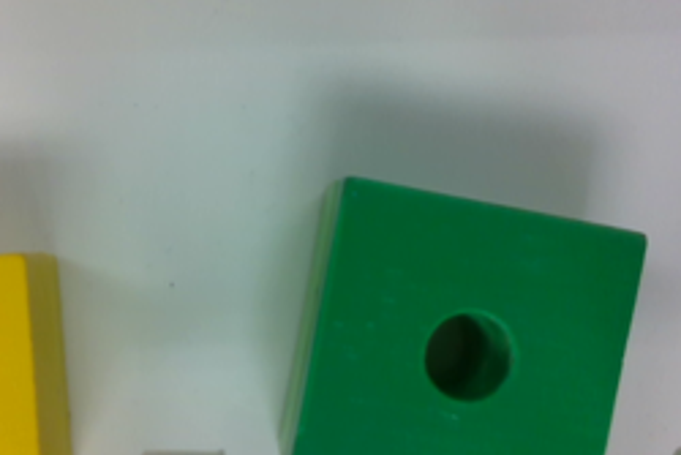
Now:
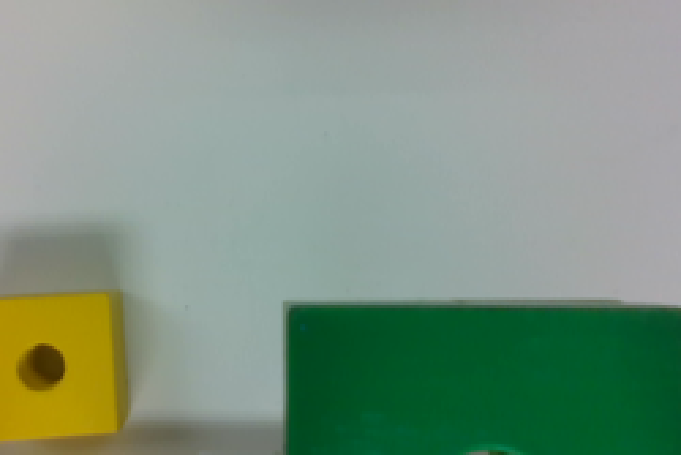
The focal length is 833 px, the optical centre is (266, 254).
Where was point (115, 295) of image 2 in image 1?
[43, 264]
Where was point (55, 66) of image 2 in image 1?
out of view
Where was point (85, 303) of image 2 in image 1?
out of view
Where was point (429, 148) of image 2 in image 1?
[583, 10]
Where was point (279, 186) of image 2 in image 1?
[328, 76]
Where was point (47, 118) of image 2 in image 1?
out of view
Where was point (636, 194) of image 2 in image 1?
out of view
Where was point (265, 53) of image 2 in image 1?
out of view
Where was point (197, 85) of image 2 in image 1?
out of view
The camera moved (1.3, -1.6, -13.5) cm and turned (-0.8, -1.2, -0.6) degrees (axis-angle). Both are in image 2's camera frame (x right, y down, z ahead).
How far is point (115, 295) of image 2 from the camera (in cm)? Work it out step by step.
Match in image 1: (43, 264)
Lens distortion: small
With the camera's turn undone = (43, 264) rotated by (0.8, 1.2, 0.6) degrees = (62, 250)
Parallax in x = 62 - 115 = -53 px
Pixels from centre = 62 - 266 = -204 px
Depth = (focal length × move right - pixels from centre × move ahead) / parallax = (833 × 1.3 - (-204) × (-13.5)) / (-53) = (1082.9 - 2754) / (-53) = -1671.1 / (-53) = 31.5 cm
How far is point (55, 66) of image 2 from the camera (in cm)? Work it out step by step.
Match in image 1: out of view, so can't triangulate
Depth by eye ≈ 31.6 cm
